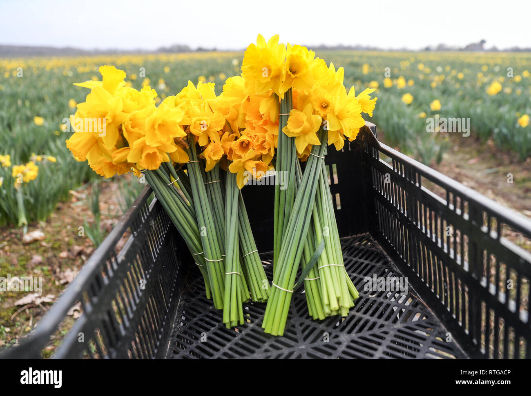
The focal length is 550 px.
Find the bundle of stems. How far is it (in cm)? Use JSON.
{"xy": [293, 241], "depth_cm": 73.3}
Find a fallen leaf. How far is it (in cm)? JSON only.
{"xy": [34, 299], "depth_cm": 120.0}
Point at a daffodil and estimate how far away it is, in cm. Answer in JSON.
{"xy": [264, 65], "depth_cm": 68.7}
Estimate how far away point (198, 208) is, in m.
0.766
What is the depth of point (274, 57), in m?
0.686
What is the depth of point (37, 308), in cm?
118.4
